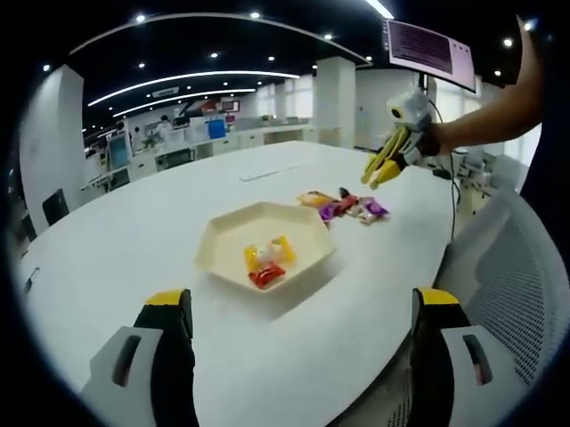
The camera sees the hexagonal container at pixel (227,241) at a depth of 314 millimetres.
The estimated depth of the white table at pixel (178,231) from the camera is 347 millimetres.
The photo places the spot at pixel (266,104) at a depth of 5752 millimetres.
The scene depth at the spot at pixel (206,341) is 156 millimetres.
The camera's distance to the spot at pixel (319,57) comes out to 3573 millimetres.
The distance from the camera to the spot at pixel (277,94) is 5579 millimetres.
